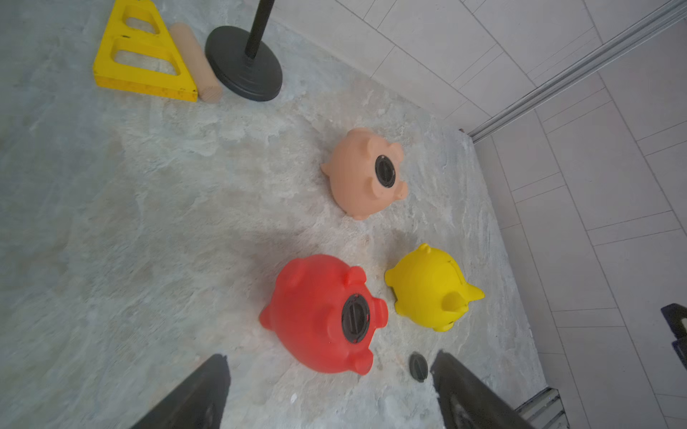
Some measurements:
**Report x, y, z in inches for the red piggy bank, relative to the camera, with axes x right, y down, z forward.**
[-0.3, 2.9, 8.4]

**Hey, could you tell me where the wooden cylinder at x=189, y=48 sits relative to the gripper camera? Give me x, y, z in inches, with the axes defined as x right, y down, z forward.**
[-7.1, -8.3, 12.0]

